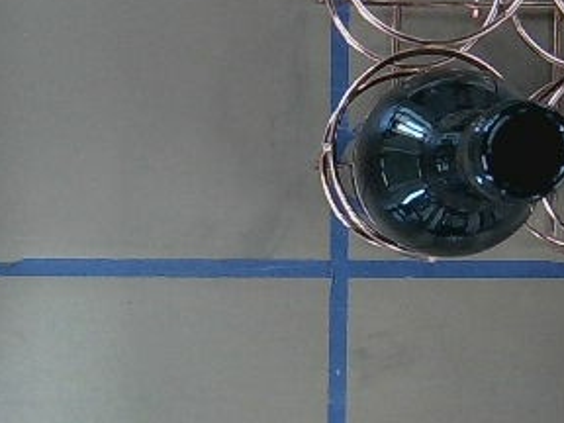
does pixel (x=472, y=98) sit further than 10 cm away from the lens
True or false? true
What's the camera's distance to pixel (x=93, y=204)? 49.7 cm
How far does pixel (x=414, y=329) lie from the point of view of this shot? 49.7 cm
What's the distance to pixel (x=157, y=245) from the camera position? 49.7 cm
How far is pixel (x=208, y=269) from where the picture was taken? 49.7 cm
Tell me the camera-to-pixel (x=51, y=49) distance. 49.7 cm
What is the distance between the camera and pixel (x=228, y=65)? 49.7 cm
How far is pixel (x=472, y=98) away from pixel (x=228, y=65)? 19.9 cm
